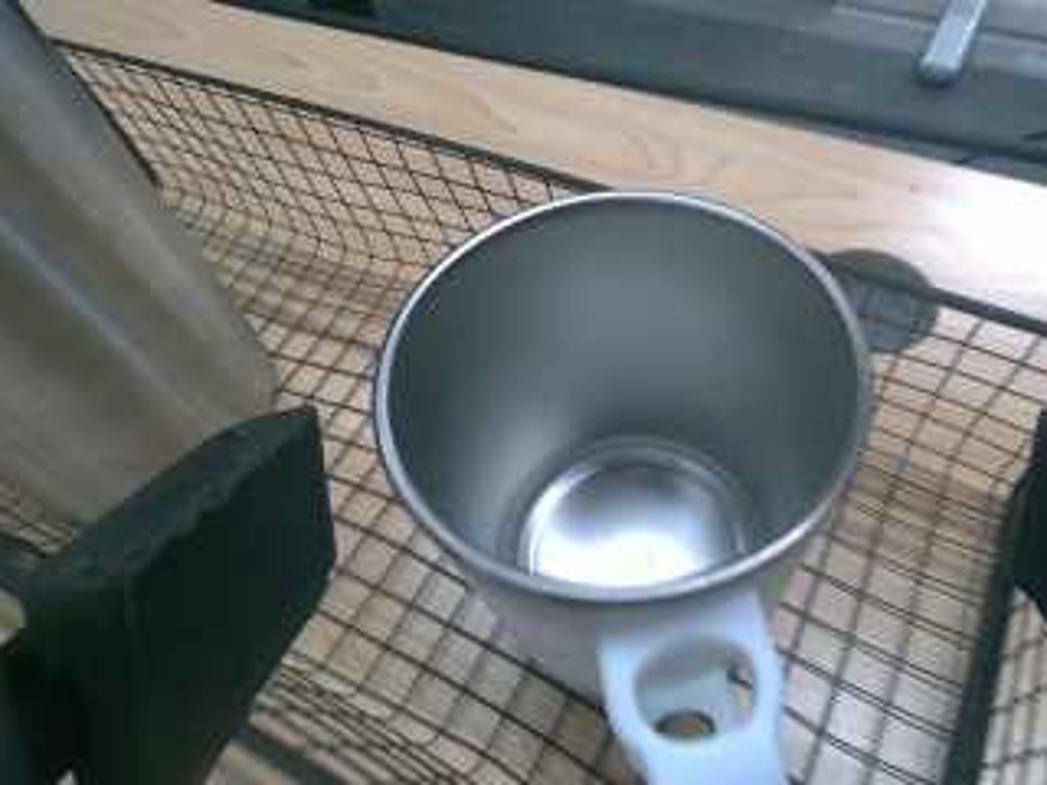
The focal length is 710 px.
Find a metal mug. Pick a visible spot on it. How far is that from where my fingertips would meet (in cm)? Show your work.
Where the fingertips would meet: at (663, 433), depth: about 11.2 cm
Metal mug: at (620, 403), depth: about 18.6 cm
Forward = object depth - fingertip depth = 18.6 - 11.2 = 7.4 cm
Right of the fingertips: about -0.6 cm
Down from the fingertips: about -0.3 cm
Straight-line distance = sqrt(forward^2 + right^2 + down^2) = sqrt(7.4^2 + (-0.6)^2 + (-0.3)^2) = 7.4 cm
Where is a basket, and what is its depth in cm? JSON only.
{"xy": [325, 204], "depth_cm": 31.3}
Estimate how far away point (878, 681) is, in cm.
18.7
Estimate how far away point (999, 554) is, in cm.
20.3
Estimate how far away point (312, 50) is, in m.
0.382
